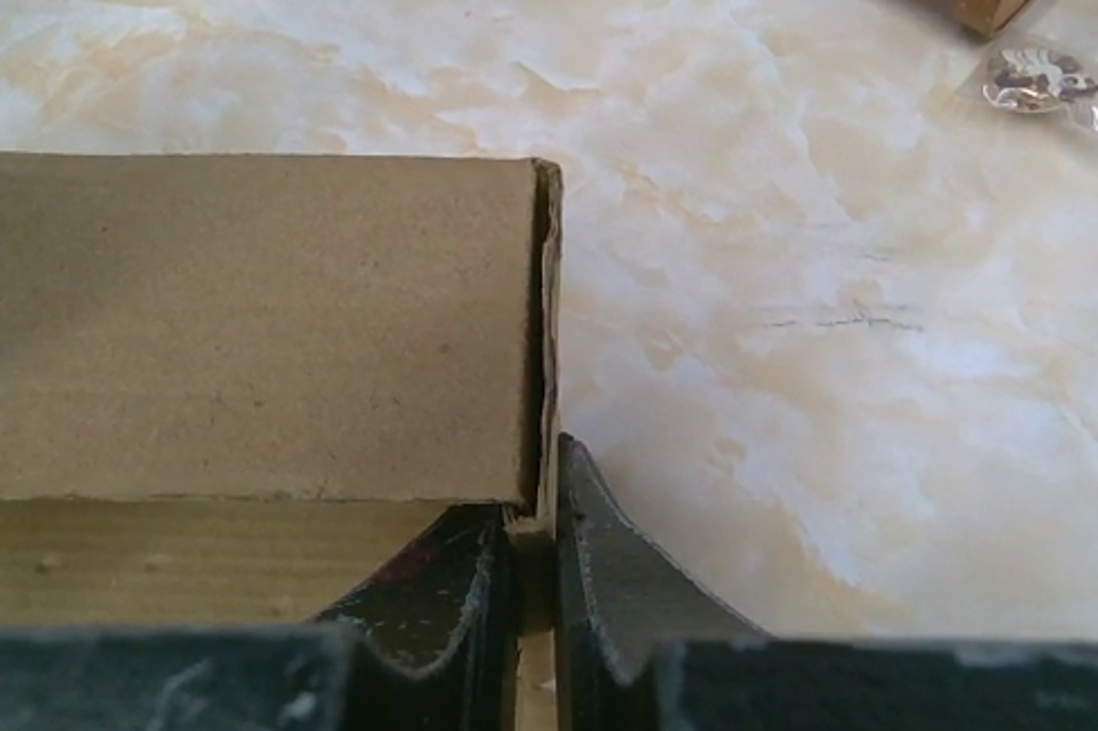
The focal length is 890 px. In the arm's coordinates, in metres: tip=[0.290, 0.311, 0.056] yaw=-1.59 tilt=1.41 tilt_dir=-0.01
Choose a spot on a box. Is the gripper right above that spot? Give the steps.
Box: pixel (163, 390)
Where the gripper would land: (542, 462)
Offset right in the image ~ -0.044 m
Offset up in the image ~ -0.008 m (as if seen from straight overhead; perspective puts the point's pixel above the landing spot)
Image right, in the arm's axes = (cos(yaw), sin(yaw)) = (cos(-1.59), sin(-1.59)) = (-0.019, -1.000)
Image up, in the arm's axes = (-sin(yaw), cos(yaw)) = (1.000, -0.019)
Move = offset right * image right + offset up * image up = -0.044 * (-0.019, -1.000) + (-0.008) * (1.000, -0.019) = (-0.007, 0.044) m
Target = tip + move = (0.290, 0.311) + (-0.007, 0.044) = (0.283, 0.355) m
Distance to move = sqrt((-0.007)**2 + 0.044**2) = 0.045 m
Lined up (within 0.02 m)? 0.045 >= 0.02, so no
